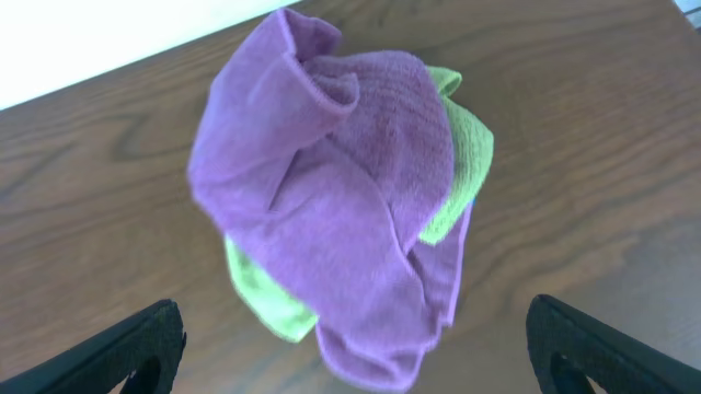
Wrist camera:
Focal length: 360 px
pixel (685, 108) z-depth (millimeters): 308
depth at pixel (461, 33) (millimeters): 340
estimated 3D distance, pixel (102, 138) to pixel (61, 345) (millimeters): 185
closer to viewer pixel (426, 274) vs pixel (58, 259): pixel (426, 274)
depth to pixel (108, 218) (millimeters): 317
